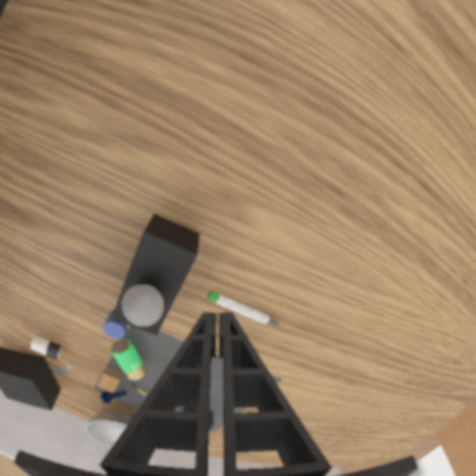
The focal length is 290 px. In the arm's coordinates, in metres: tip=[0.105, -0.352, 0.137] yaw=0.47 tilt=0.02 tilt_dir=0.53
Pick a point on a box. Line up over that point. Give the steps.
Box: pixel (161, 265)
Spot straight below the gripper: (216, 202)
Offset right in the image ≈ -0.056 m
Offset up in the image ≈ -0.049 m
Image right, in the arm's axes = (cos(yaw), sin(yaw)) = (cos(0.47), sin(0.47)) = (0.892, 0.453)
Image up, in the arm's axes = (-sin(yaw), cos(yaw)) = (-0.453, 0.892)
Move = offset right × image right + offset up × image up = -0.056 × (0.892, 0.453) + (-0.049) × (-0.453, 0.892) = (-0.028, -0.069) m
New position = tip + move = (0.105, -0.352) + (-0.028, -0.069) = (0.077, -0.421) m
Distance to move = √((-0.028)² + (-0.069)²) = 0.074 m
Lined up before the move (within 0.02 m)? 0.074 ≥ 0.02, so no
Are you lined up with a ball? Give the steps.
Ball: pixel (142, 305)
Spot straight below the gripper: (216, 202)
Offset right in the image ≈ -0.070 m
Offset up in the image ≈ -0.072 m
Image right, in the arm's axes = (cos(yaw), sin(yaw)) = (cos(0.47), sin(0.47)) = (0.892, 0.453)
Image up, in the arm's axes = (-sin(yaw), cos(yaw)) = (-0.453, 0.892)
Move = offset right × image right + offset up × image up = -0.070 × (0.892, 0.453) + (-0.072) × (-0.453, 0.892) = (-0.030, -0.096) m
New position = tip + move = (0.105, -0.352) + (-0.030, -0.096) = (0.075, -0.448) m
Distance to move = √((-0.030)² + (-0.096)²) = 0.101 m
Lined up (within 0.02 m)? 0.101 ≥ 0.02, so no
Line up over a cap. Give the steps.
Cap: pixel (114, 327)
Spot straight below the gripper: (216, 202)
Offset right in the image ≈ -0.133 m
Offset up in the image ≈ -0.163 m
Image right, in the arm's axes = (cos(yaw), sin(yaw)) = (cos(0.47), sin(0.47)) = (0.892, 0.453)
Image up, in the arm's axes = (-sin(yaw), cos(yaw)) = (-0.453, 0.892)
Move = offset right × image right + offset up × image up = -0.133 × (0.892, 0.453) + (-0.163) × (-0.453, 0.892) = (-0.045, -0.206) m
New position = tip + move = (0.105, -0.352) + (-0.045, -0.206) = (0.060, -0.558) m
Distance to move = √((-0.045)² + (-0.206)²) = 0.211 m
Lined up before the move (within 0.02 m)? 0.211 ≥ 0.02, so no
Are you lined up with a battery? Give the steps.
Battery: pixel (128, 358)
Spot straight below the gripper: (216, 202)
Offset right in the image ≈ -0.124 m
Offset up in the image ≈ -0.222 m
Image right, in the arm's axes = (cos(yaw), sin(yaw)) = (cos(0.47), sin(0.47)) = (0.892, 0.453)
Image up, in the arm's axes = (-sin(yaw), cos(yaw)) = (-0.453, 0.892)
Move = offset right × image right + offset up × image up = -0.124 × (0.892, 0.453) + (-0.222) × (-0.453, 0.892) = (-0.010, -0.254) m
New position = tip + move = (0.105, -0.352) + (-0.010, -0.254) = (0.095, -0.606) m
Distance to move = √((-0.010)² + (-0.254)²) = 0.254 m
Lined up (within 0.02 m)? 0.254 ≥ 0.02, so no
